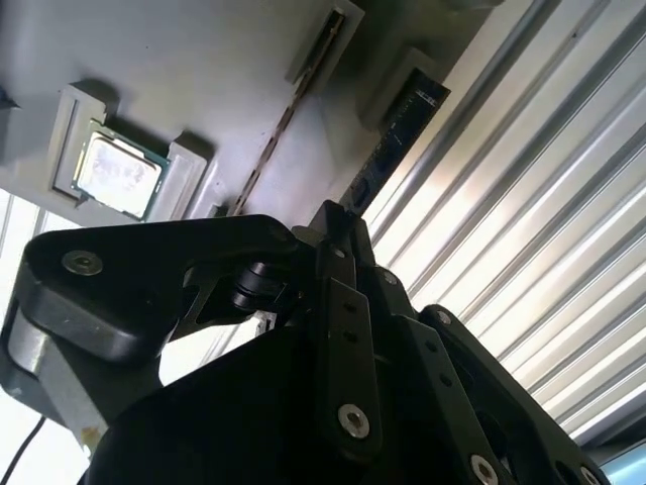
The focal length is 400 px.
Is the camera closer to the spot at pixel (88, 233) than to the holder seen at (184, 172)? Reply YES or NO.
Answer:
YES
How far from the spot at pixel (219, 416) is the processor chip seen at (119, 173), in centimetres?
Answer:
15.0 cm
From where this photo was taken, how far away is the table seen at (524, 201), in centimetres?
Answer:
20.4 cm
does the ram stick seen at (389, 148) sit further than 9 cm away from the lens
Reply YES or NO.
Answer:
YES
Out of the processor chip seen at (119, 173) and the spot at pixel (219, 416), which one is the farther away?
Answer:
The processor chip seen at (119, 173)
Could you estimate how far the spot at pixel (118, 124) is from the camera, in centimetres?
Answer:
18.0 cm
